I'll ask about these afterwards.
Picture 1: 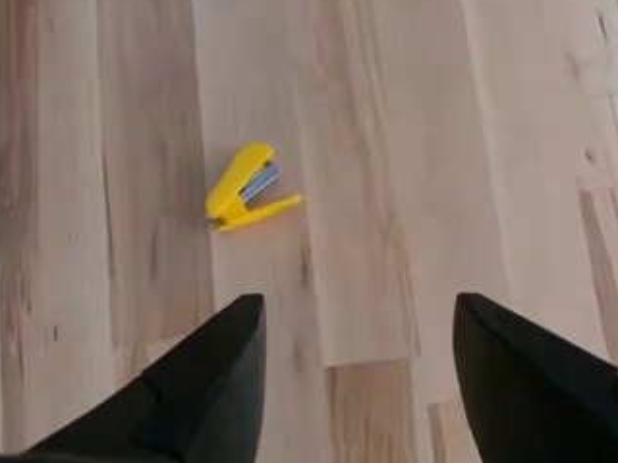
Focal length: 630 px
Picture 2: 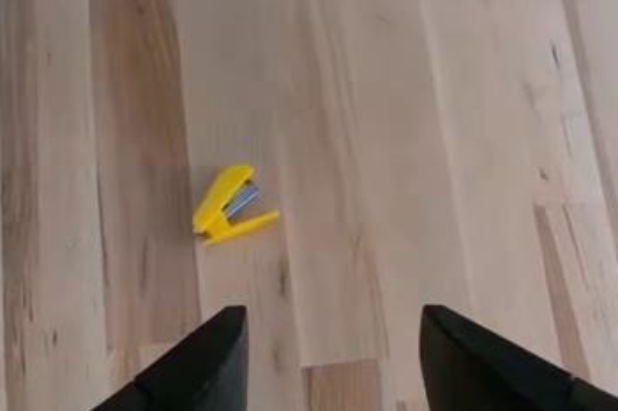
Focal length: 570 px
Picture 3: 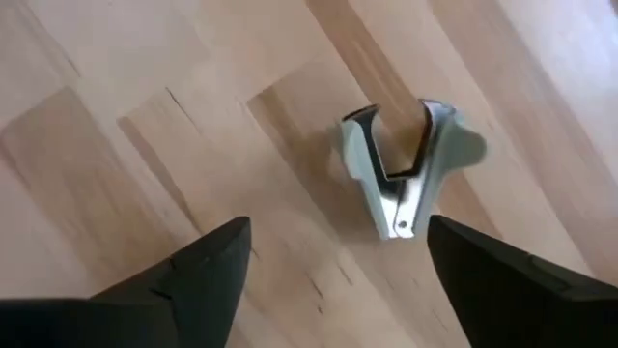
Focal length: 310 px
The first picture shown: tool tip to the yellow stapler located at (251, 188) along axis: 16.2 centimetres
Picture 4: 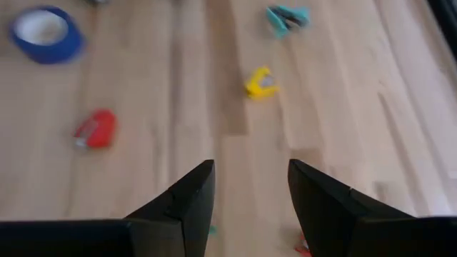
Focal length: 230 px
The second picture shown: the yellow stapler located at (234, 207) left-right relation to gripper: left
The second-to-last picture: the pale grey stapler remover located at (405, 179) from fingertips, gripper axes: 2.5 centimetres right / 1.1 centimetres up / 1.8 centimetres forward
